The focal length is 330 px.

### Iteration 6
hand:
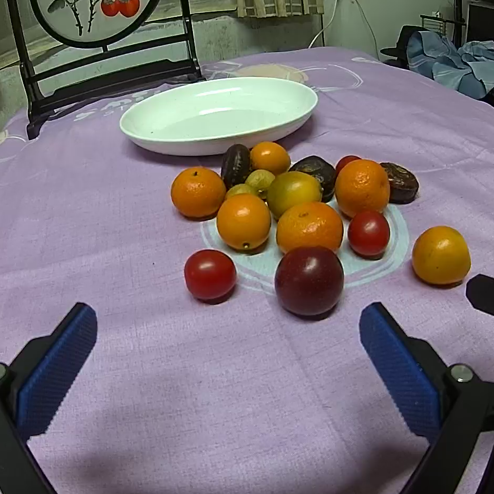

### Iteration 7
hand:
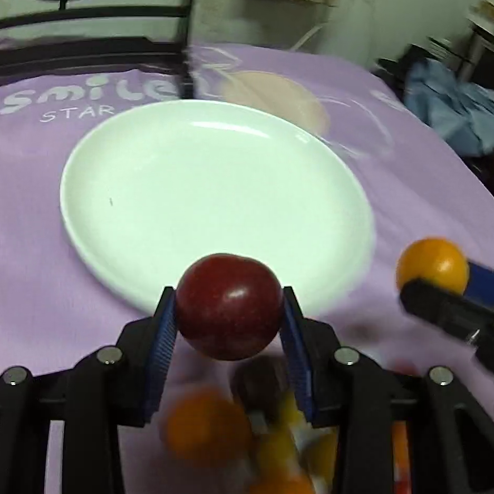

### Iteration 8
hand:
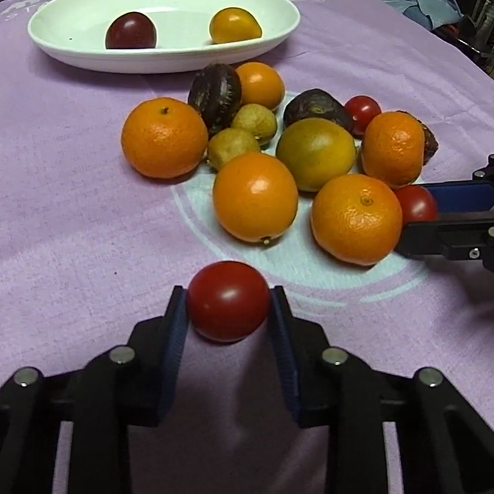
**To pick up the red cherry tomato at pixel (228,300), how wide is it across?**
29 mm

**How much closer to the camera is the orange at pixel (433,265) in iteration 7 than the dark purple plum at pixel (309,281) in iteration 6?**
38 mm

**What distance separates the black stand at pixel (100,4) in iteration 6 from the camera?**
488 mm

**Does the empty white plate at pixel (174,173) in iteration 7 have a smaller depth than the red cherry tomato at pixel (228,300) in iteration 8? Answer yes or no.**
No

